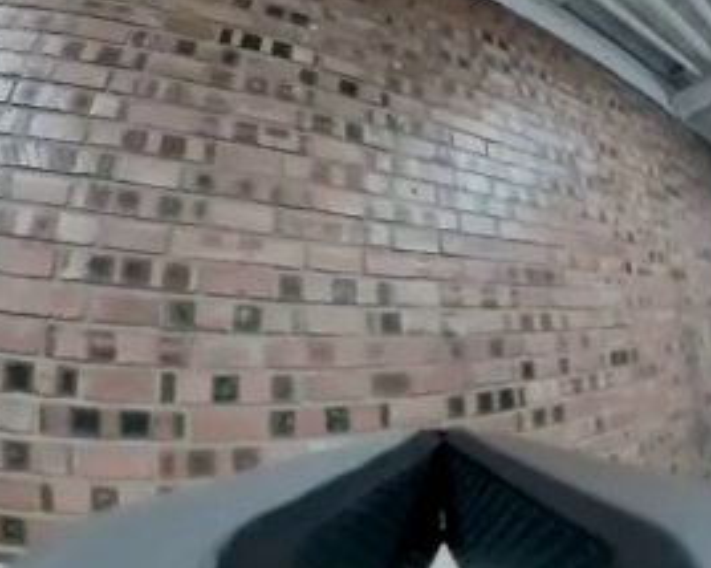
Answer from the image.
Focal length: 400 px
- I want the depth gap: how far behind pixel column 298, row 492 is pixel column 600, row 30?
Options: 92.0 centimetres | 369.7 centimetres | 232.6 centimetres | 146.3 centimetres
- 146.3 centimetres
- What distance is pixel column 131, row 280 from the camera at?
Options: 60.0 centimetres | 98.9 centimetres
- 60.0 centimetres
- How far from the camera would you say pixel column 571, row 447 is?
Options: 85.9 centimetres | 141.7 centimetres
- 85.9 centimetres
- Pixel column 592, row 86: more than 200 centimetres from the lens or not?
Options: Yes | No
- No
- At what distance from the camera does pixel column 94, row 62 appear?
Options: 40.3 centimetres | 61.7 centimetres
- 61.7 centimetres
